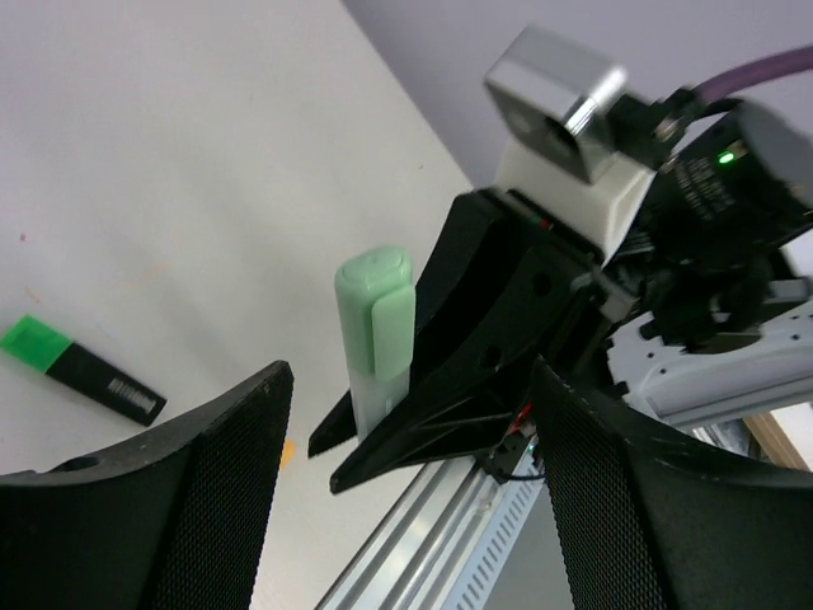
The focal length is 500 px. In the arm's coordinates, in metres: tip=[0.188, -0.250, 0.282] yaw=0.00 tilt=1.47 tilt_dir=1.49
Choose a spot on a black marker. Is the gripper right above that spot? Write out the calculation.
Black marker: at (32, 342)
Where the gripper would land: (165, 508)
Gap right in the image ≈ -0.107 m
Gap up in the image ≈ 0.087 m
Image right, in the arm's axes = (cos(yaw), sin(yaw)) = (cos(0.00), sin(0.00)) = (1.000, 0.000)
Image up, in the arm's axes = (-sin(yaw), cos(yaw)) = (0.000, 1.000)
Move = gap right × image right + gap up × image up = -0.107 × (1.000, 0.000) + 0.087 × (0.000, 1.000) = (-0.107, 0.087) m
Target = tip + move = (0.188, -0.250) + (-0.107, 0.087) = (0.081, -0.163) m
Length of the move = √((-0.107)² + 0.087²) = 0.138 m
Lined up (within 0.02 m)? 0.138 ≥ 0.02, so no
